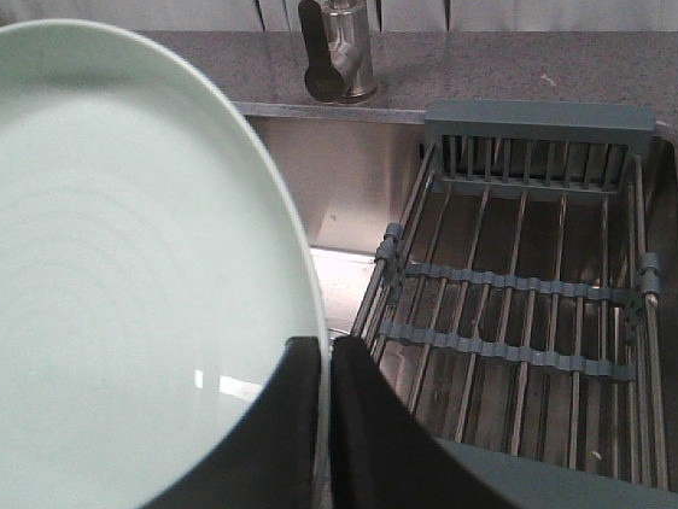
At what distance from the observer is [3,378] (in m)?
0.170

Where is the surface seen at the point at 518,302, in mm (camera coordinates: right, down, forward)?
(145, 38, 489)

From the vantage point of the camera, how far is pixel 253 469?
0.072m

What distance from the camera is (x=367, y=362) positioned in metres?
0.106

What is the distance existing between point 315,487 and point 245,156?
0.089 metres

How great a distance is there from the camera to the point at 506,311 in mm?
473

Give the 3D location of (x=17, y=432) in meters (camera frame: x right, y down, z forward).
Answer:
(-0.089, 0.049, 0.166)

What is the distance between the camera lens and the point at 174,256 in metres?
0.165

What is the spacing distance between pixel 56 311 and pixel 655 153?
19.58 inches

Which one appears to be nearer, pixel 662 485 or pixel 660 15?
pixel 662 485

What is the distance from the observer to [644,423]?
357 millimetres

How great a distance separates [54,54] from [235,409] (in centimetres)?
11.1

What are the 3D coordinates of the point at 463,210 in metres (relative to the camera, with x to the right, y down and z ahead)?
(0.122, -0.043, 0.588)

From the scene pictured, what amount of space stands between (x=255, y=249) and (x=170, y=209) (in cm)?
2.8

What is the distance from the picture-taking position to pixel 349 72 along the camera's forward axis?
1.859 ft

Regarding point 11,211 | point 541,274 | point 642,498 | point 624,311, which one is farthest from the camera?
point 541,274

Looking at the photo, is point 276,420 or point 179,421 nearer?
point 276,420

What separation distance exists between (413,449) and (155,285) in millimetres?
106

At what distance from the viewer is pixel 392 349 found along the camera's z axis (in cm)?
47.2

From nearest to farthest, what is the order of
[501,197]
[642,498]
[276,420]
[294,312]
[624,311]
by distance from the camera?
1. [276,420]
2. [294,312]
3. [642,498]
4. [624,311]
5. [501,197]

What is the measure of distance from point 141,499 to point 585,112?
50.1 centimetres

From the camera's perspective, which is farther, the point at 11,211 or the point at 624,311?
the point at 624,311

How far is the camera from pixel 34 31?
16.0 centimetres
